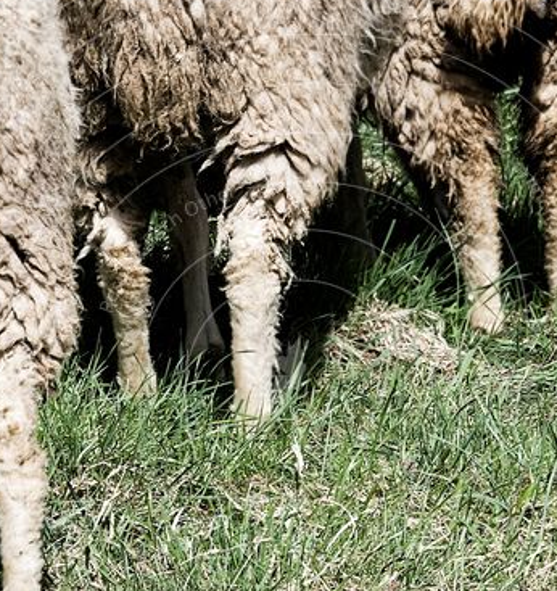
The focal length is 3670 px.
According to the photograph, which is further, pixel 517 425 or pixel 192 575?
pixel 517 425

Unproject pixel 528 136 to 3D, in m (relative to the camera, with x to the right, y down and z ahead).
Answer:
(0.77, -0.49, 11.30)

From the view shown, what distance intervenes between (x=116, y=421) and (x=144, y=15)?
1177mm

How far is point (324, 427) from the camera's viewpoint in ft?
32.6

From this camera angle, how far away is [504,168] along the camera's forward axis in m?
13.1

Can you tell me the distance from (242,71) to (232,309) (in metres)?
0.81

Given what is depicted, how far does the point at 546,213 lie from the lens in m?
11.4

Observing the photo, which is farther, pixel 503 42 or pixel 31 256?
pixel 503 42

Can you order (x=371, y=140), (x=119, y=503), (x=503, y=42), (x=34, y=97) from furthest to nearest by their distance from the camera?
(x=371, y=140) → (x=503, y=42) → (x=119, y=503) → (x=34, y=97)

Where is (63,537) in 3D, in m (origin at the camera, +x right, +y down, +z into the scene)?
(-0.51, 0.57, 8.68)

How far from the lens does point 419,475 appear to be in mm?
9450

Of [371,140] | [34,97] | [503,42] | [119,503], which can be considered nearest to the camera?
[34,97]

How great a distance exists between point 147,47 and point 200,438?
3.58 feet

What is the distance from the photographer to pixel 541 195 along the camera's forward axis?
11.4 metres

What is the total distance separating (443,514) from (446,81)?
89.2 inches

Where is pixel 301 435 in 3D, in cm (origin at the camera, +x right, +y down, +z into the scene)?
(6, 37, 972)

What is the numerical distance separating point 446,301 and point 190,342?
1.15 m

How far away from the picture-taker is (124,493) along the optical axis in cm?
915

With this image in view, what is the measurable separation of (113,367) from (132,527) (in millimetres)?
1941

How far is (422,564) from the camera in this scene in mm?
8623

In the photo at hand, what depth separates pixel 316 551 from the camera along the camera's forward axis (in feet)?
28.4

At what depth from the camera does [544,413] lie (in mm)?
10142
